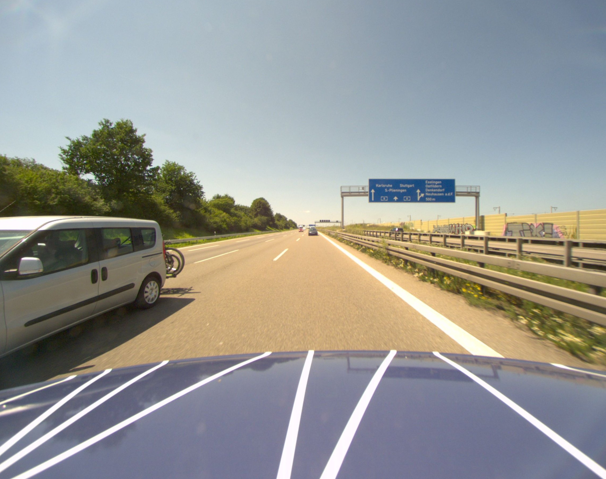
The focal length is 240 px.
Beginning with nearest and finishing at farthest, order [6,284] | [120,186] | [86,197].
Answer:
1. [6,284]
2. [86,197]
3. [120,186]

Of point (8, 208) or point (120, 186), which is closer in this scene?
point (8, 208)

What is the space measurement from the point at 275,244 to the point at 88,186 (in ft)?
62.2

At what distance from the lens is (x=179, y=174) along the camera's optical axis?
38.0m

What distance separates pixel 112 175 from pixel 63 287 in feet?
98.0

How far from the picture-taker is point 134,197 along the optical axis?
28.8 metres

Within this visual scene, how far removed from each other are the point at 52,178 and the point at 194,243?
12196mm

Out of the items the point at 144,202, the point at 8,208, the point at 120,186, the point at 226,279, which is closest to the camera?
the point at 226,279

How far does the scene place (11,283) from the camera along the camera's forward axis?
2.90 meters

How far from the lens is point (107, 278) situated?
4028mm

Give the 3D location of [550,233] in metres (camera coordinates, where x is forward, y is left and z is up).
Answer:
(27.77, -29.48, 0.73)

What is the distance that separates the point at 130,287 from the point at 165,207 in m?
32.4

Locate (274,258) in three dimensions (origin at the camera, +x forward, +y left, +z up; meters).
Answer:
(13.45, 1.54, -1.04)

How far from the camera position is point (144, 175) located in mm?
27257

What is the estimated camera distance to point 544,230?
2860 centimetres

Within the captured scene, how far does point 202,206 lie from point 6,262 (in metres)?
38.5

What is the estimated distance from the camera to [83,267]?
4.01m

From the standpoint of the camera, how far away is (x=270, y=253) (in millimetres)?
16064

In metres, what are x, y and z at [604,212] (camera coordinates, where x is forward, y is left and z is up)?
(22.14, -29.08, 2.58)

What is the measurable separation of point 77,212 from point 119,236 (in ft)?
73.7

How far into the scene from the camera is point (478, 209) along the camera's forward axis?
3880 centimetres

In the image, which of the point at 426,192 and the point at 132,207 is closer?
the point at 132,207
